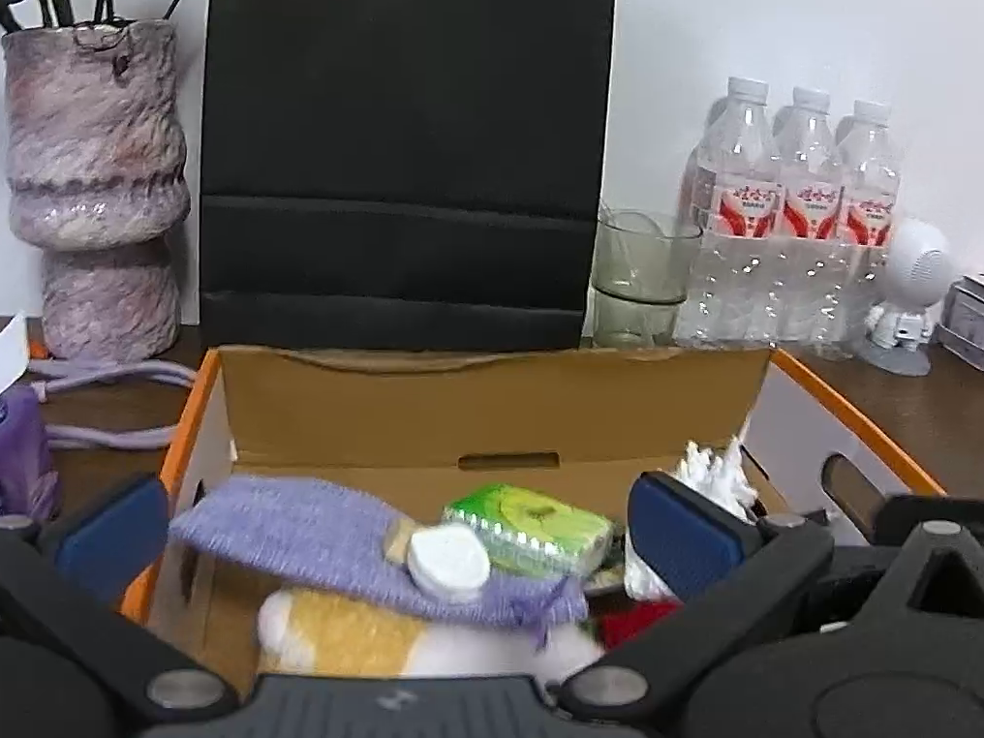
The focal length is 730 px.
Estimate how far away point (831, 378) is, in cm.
53.5
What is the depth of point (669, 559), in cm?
12.0
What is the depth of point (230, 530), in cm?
22.5
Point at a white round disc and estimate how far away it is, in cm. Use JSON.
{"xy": [449, 559], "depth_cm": 23.2}
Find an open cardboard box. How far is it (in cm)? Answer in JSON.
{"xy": [502, 407], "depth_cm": 39.6}
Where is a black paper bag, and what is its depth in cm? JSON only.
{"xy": [405, 115], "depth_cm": 44.1}
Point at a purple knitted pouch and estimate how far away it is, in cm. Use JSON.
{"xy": [307, 533], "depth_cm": 24.1}
